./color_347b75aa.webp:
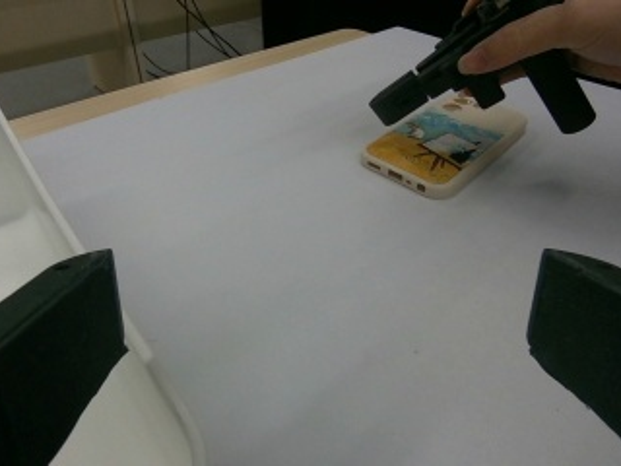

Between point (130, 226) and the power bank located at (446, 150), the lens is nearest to point (130, 226).
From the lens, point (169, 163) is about 0.341 m away.
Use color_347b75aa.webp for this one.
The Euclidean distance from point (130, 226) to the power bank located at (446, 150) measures 0.250 m.
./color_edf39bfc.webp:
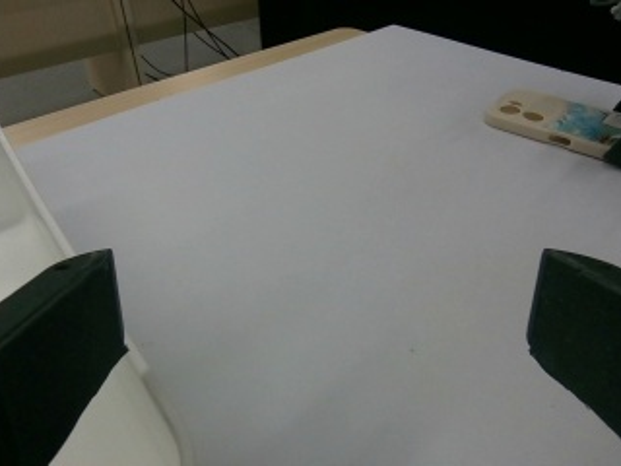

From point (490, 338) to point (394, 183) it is 0.146 m.
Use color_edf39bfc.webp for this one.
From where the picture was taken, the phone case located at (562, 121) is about 0.388 m away.
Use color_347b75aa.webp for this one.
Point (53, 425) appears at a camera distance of 0.064 m.
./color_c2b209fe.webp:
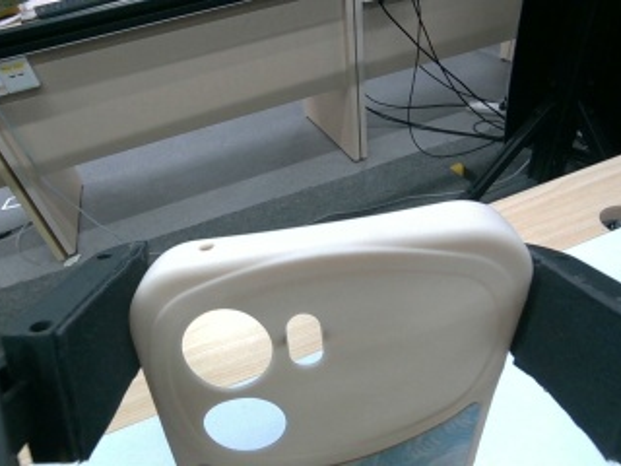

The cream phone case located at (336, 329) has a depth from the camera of 0.084 m.
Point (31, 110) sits 1.204 m from the camera.
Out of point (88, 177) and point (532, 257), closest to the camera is point (532, 257).
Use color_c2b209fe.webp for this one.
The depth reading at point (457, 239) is 0.080 m.
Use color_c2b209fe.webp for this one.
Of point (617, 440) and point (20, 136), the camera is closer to point (617, 440).
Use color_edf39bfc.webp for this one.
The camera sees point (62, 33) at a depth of 1.409 m.
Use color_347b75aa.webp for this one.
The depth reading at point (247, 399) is 0.195 m.
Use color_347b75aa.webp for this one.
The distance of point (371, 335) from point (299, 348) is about 0.040 m.
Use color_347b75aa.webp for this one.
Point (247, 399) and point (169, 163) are 0.216 m apart.
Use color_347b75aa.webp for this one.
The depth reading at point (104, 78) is 1.890 m.
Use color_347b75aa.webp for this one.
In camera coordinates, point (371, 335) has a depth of 0.227 m.
